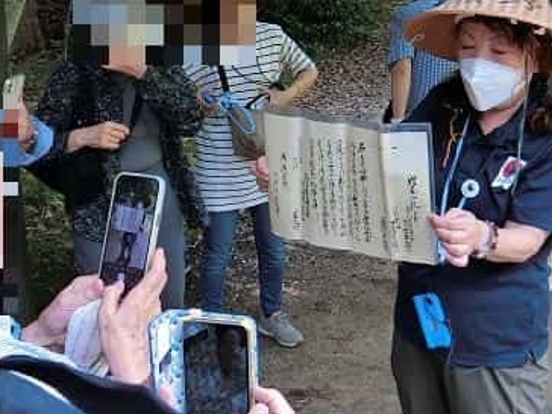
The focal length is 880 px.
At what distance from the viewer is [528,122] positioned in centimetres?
230

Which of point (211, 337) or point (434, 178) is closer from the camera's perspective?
point (211, 337)

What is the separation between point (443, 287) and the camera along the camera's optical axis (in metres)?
2.39

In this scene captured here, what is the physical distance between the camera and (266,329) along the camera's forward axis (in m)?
4.63

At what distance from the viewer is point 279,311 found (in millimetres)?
4617

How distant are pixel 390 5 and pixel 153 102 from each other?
38.9 ft

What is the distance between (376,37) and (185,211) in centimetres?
1063

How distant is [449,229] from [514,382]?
519 millimetres

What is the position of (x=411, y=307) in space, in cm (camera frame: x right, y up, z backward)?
(38, -28, -252)

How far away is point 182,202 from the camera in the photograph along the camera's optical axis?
3399mm

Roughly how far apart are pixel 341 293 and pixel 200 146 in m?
1.77

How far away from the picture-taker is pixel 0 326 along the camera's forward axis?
1.23 meters

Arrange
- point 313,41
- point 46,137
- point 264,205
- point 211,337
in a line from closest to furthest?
point 211,337 < point 46,137 < point 264,205 < point 313,41

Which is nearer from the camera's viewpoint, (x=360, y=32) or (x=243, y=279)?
(x=243, y=279)

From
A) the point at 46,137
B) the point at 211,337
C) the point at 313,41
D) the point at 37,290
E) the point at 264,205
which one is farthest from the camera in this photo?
the point at 313,41

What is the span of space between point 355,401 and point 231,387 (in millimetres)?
2753

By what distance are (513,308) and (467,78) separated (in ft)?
2.03

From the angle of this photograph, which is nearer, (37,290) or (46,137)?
(46,137)

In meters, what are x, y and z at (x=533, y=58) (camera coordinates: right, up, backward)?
(0.68, 0.39, -2.35)

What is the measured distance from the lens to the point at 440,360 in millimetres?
2493

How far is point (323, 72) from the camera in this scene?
39.8ft

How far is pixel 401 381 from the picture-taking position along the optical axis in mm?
2655

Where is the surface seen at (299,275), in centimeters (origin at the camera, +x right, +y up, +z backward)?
(15, -43, -566)
